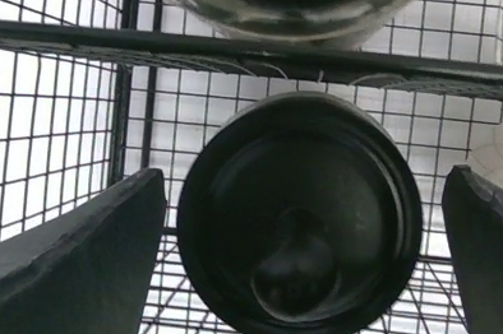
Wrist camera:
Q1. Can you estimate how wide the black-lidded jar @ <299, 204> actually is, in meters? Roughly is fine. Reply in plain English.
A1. The true width of the black-lidded jar @ <299, 204> is 0.06 meters.

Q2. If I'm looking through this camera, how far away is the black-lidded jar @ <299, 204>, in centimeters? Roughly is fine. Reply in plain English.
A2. In camera coordinates, the black-lidded jar @ <299, 204> has a depth of 13 centimeters.

